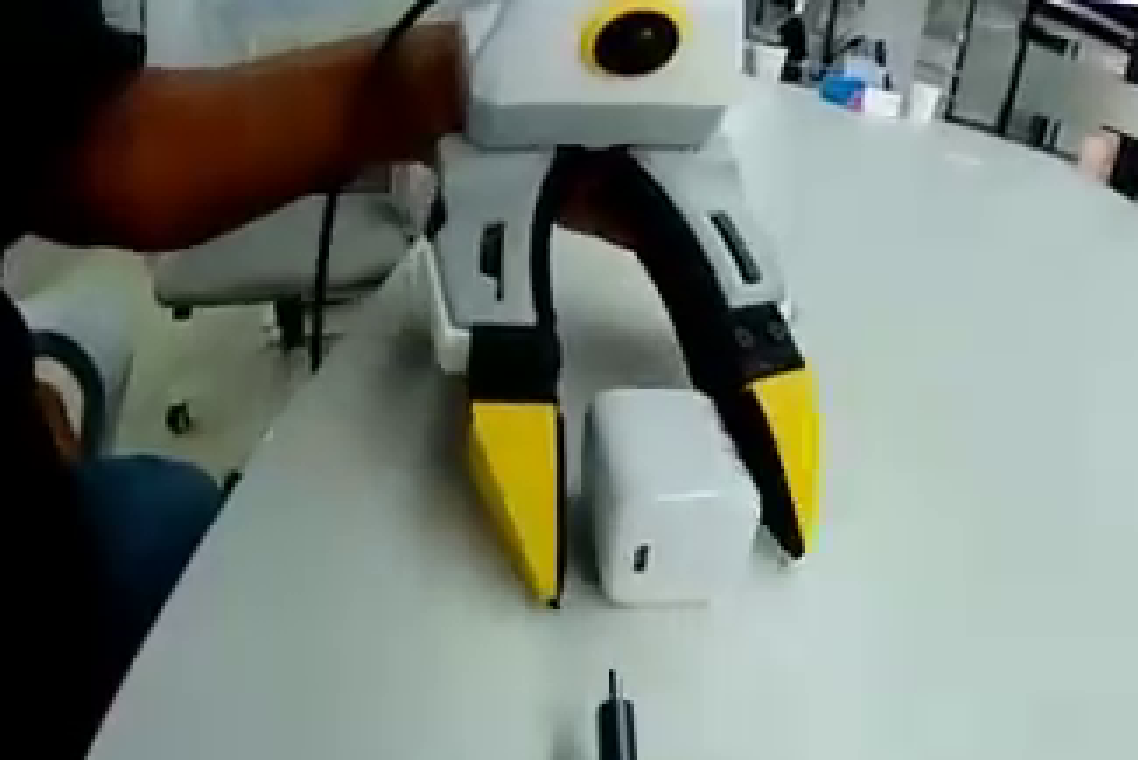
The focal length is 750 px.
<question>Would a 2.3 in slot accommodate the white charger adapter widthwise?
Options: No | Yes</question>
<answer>Yes</answer>
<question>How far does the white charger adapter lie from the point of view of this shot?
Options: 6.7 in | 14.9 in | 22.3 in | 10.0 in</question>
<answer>6.7 in</answer>
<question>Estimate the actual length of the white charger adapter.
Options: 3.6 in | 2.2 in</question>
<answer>2.2 in</answer>
